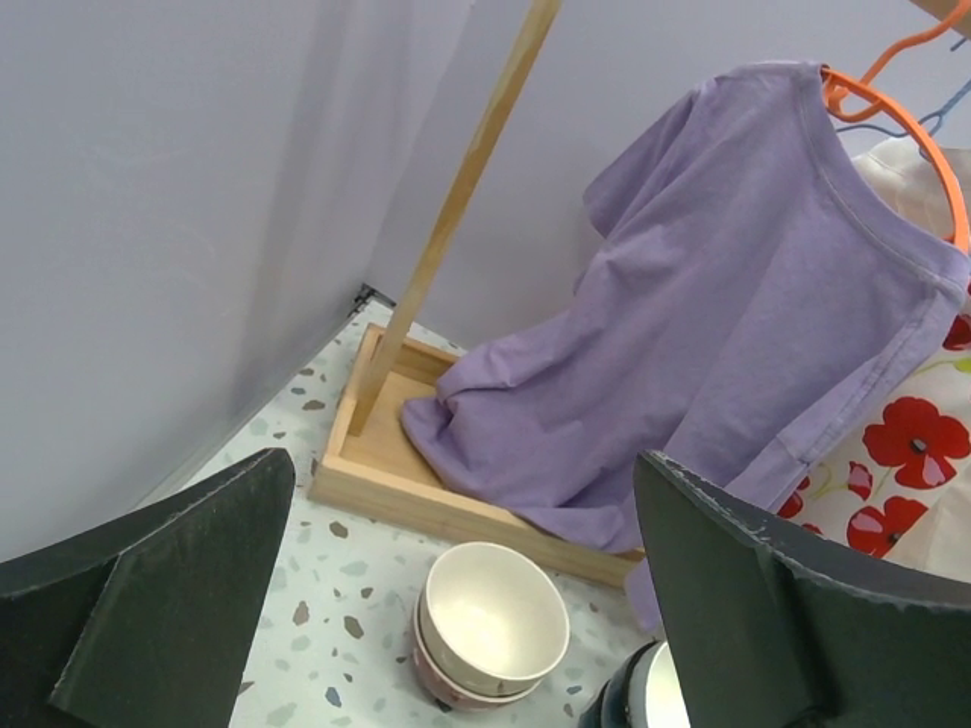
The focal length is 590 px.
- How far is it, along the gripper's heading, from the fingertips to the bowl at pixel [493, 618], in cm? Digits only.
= 9.1
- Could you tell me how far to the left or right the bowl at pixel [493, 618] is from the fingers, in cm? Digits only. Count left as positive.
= -0.8
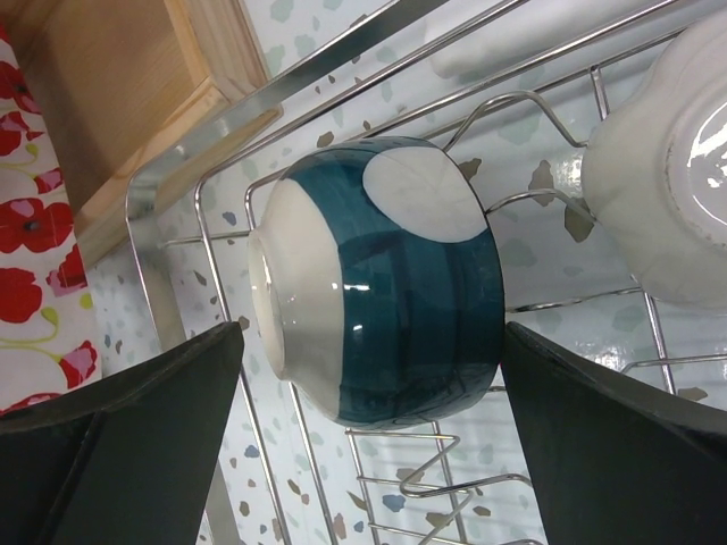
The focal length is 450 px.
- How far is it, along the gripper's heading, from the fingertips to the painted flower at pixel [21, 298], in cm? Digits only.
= 8.5
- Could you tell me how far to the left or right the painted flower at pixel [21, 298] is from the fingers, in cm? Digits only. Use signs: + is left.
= 21.8
